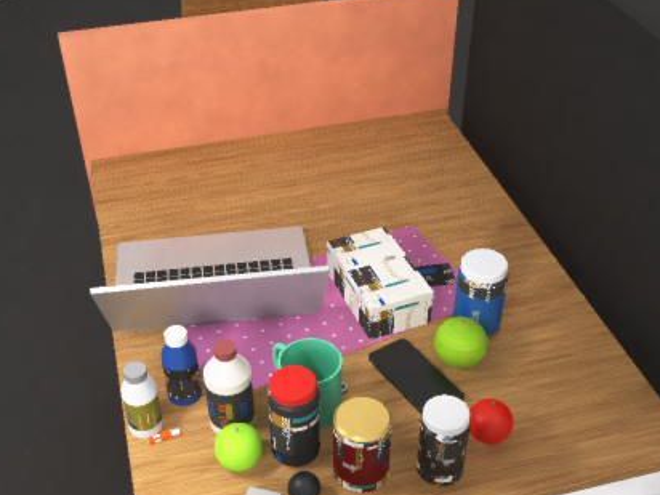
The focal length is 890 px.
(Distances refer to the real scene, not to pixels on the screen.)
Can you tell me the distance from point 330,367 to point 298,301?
140 millimetres

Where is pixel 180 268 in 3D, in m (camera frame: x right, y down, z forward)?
(-0.251, 0.035, 1.489)

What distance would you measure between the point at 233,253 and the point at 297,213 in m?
0.170

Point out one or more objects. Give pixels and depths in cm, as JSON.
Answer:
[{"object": "can", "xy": [361, 444], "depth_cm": 108.2}, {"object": "jar", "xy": [482, 289], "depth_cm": 129.5}, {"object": "bottle", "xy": [180, 367], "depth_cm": 121.6}, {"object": "ball", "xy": [303, 487], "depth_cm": 110.6}]

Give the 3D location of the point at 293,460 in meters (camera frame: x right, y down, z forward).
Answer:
(-0.047, 0.281, 1.164)

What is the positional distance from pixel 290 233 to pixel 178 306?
0.328m

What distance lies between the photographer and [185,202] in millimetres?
1661

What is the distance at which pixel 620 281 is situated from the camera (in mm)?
1442

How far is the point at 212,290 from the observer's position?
1244mm

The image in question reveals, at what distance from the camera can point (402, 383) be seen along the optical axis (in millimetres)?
1288

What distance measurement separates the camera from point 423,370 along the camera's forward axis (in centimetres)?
130.8

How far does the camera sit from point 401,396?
1279mm

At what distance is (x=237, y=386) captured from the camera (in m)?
1.163

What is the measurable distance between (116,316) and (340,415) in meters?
0.396

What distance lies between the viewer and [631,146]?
135.2 centimetres
